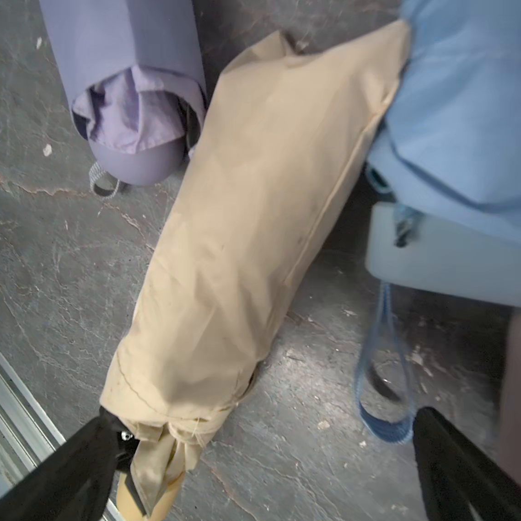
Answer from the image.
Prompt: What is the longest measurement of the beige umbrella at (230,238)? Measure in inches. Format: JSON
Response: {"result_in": 6.9}

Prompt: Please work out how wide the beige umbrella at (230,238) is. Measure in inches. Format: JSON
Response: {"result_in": 2.1}

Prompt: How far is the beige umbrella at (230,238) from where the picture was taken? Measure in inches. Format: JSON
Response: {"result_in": 4.0}

